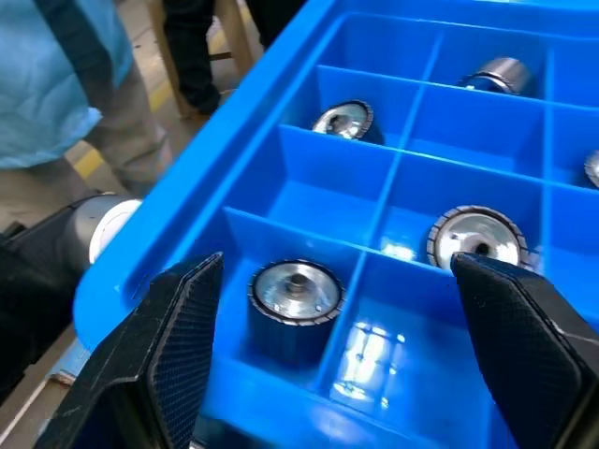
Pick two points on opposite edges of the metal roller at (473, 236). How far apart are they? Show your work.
True size ≈ 3.3 cm
Edges: (428, 239), (522, 234)
Size in the image = √((522 − 428)² + (239 − 234)²) = 94 px
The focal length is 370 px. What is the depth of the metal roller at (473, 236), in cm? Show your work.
Distance from the camera = focal length × true size / size in the image = 370 × 3.3 / 94 = 13.0 cm
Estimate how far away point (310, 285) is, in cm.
12.9
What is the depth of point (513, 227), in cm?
13.4
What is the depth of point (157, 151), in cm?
89.0
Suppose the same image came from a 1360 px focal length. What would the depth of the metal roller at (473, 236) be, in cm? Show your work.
Distance from the camera = focal length × true size / size in the image = 1360 × 3.3 / 94 = 47.7 cm
